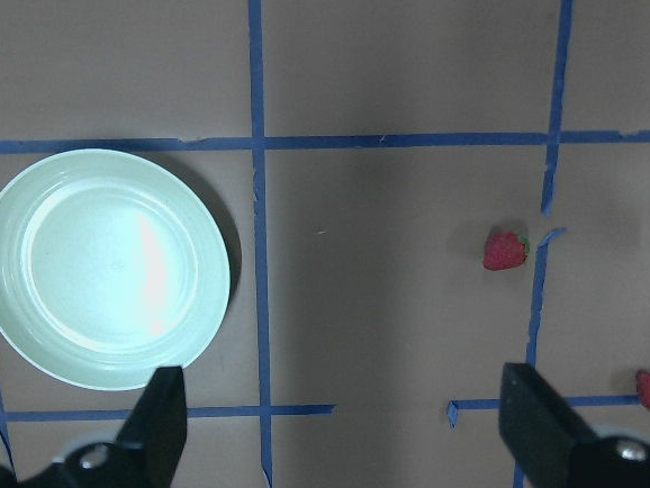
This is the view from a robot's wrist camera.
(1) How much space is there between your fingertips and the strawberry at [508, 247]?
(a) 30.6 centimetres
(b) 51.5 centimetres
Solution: a
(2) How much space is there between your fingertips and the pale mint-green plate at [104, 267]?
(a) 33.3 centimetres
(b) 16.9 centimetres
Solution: a
